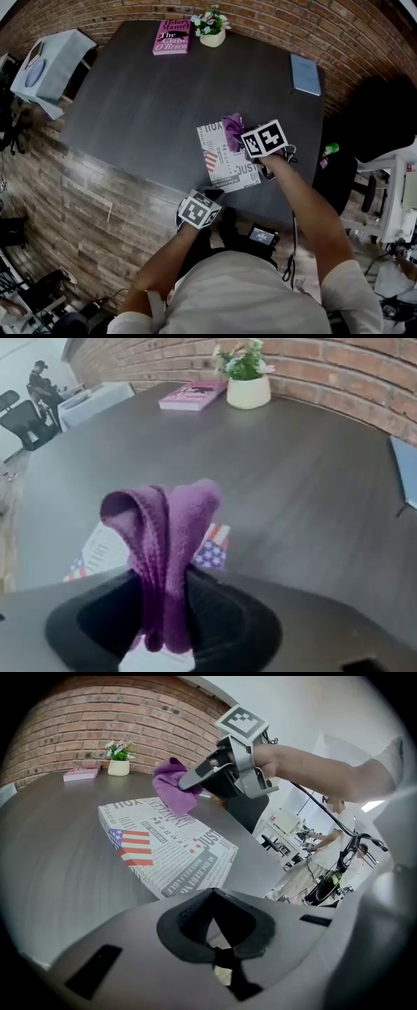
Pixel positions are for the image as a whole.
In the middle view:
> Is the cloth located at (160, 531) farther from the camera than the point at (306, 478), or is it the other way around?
point at (306, 478)
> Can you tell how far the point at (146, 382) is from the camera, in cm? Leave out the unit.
89.1
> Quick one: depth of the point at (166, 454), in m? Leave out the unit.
0.343
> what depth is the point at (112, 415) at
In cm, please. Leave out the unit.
56.0
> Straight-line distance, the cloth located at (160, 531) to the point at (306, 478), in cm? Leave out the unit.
26.5
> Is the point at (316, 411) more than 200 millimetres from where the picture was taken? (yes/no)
yes
